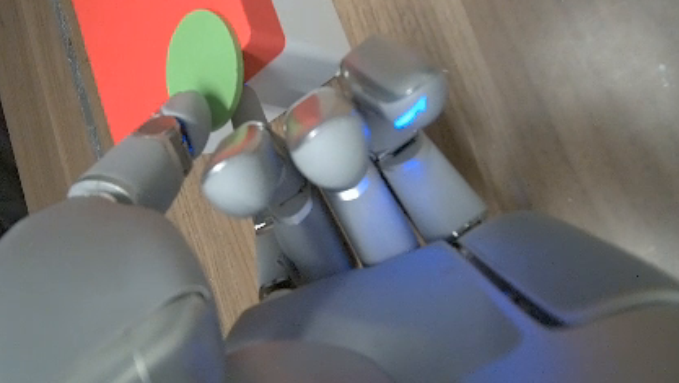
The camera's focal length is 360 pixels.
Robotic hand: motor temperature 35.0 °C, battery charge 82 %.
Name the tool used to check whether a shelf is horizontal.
A spirit level

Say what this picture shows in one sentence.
A grey robotic hand holds a flat green disc above a red and pale grey object on a wood-grain surface.

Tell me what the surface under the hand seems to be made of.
It looks like wood, or something with a wood-grain finish.

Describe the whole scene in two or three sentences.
A grey robotic hand with rounded fingertips reaches in from the bottom of the view, pinching a thin green disc. Behind the disc is a flat red shape next to a pale grey one, resting on a brown wood-grain surface. Blue light glows on parts of the fingers and palm.

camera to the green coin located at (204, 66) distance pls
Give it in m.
0.130 metres.

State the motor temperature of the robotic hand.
35.0 °C

